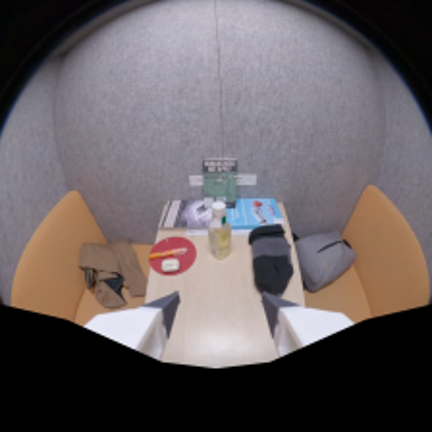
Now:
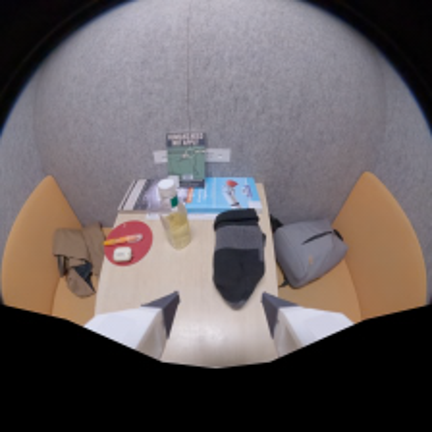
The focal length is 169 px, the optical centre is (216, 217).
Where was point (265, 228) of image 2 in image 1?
[289, 239]
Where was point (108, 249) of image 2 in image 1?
[156, 261]
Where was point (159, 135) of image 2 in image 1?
[195, 161]
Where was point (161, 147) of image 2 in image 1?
[196, 172]
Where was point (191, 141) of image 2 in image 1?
[225, 168]
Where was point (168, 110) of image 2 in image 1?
[204, 140]
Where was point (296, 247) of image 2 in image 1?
[312, 256]
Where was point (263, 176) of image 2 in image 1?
[282, 197]
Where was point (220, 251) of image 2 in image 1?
[258, 259]
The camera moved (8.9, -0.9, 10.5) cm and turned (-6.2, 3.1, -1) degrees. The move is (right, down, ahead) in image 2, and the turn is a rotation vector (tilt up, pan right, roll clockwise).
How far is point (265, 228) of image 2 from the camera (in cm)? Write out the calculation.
Match in image 1: (289, 239)
Lens distortion: too large to triangulate
Depth ≈ 51.8 cm
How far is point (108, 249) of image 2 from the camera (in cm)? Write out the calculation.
Match in image 1: (156, 261)
Lens distortion: too large to triangulate
Depth ≈ 44.6 cm
